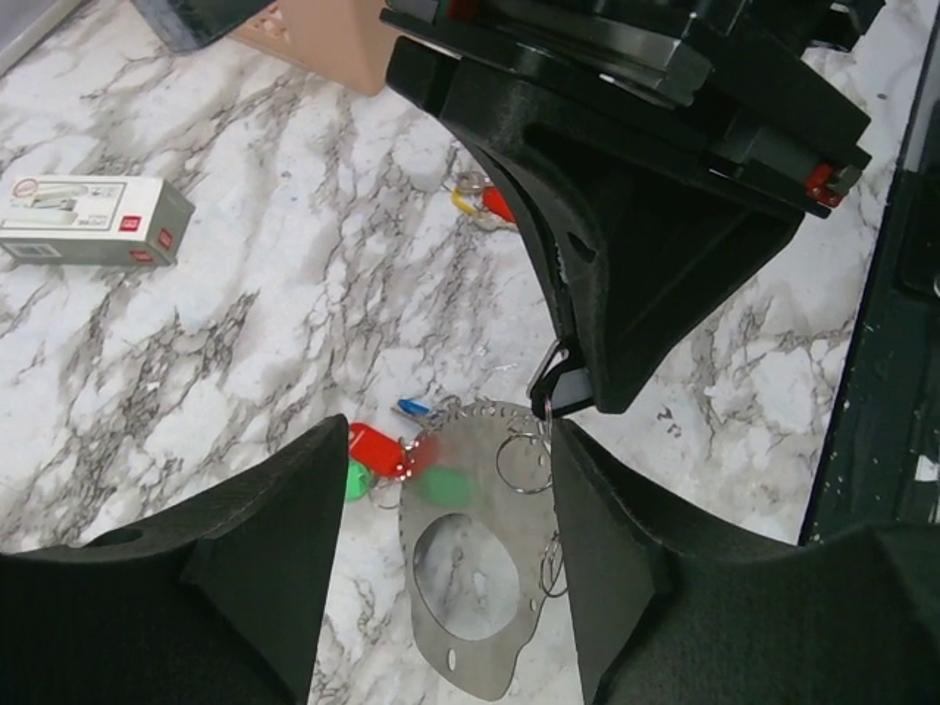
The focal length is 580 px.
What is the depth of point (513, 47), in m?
0.090
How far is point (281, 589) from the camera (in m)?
0.096
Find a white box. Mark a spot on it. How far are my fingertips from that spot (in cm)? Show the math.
Where the fingertips would meet: at (448, 432), depth ≈ 14.9 cm
White box: at (128, 221), depth ≈ 38.6 cm
Forward = object depth - fingertip depth = 38.6 - 14.9 = 23.7 cm
Right of the fingertips ≈ -22.8 cm
Down from the fingertips ≈ -11.3 cm
Straight-line distance = sqrt(forward^2 + right^2 + down^2) = sqrt(23.7^2 + (-22.8)^2 + (-11.3)^2) = 34.8 cm
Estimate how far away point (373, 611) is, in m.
0.315
